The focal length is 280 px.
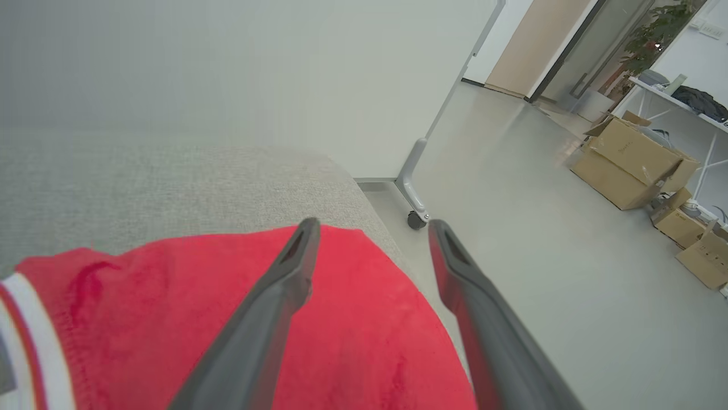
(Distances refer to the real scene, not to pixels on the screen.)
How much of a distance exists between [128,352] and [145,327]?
11mm

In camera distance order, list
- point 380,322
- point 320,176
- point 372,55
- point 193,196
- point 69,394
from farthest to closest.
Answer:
point 372,55 → point 320,176 → point 193,196 → point 380,322 → point 69,394

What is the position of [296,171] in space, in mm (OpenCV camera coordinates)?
(-79, -38, 337)

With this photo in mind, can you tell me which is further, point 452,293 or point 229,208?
point 229,208

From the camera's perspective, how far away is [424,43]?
63.5 centimetres

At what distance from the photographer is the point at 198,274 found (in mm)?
139

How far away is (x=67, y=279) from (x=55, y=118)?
1.701 ft

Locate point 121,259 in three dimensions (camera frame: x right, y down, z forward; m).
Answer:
(-0.122, 0.029, 0.139)

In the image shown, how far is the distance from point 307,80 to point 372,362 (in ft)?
1.84

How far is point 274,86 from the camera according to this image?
0.56 m

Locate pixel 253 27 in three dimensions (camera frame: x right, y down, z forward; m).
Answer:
(-0.188, -0.303, 0.481)

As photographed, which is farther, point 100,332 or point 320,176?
point 320,176

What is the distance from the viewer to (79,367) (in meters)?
0.11

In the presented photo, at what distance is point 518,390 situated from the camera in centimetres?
5.3

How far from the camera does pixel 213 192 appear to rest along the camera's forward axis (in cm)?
25.5

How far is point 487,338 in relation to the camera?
0.06m

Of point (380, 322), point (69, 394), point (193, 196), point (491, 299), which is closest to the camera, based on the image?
point (491, 299)

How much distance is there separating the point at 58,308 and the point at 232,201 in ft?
0.49

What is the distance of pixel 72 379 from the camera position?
107 mm

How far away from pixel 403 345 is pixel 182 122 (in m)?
0.57

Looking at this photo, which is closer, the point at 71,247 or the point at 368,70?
the point at 71,247

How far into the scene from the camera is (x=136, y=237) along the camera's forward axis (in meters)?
0.20

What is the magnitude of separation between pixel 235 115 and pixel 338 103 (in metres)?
0.22
